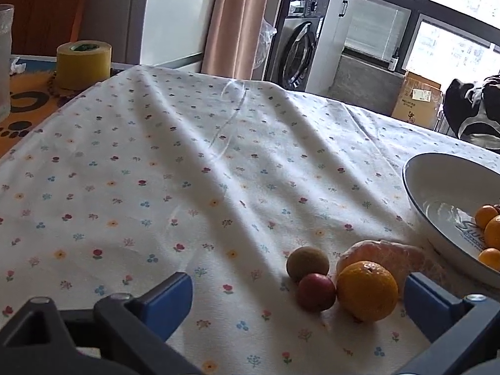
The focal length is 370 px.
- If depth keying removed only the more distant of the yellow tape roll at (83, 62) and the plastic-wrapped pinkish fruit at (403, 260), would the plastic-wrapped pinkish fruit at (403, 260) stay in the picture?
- yes
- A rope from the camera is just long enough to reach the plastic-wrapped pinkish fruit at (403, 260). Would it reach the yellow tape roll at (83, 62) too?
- no
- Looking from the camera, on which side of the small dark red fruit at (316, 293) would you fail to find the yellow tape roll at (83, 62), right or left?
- right
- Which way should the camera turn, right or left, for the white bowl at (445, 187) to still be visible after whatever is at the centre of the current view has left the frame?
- right
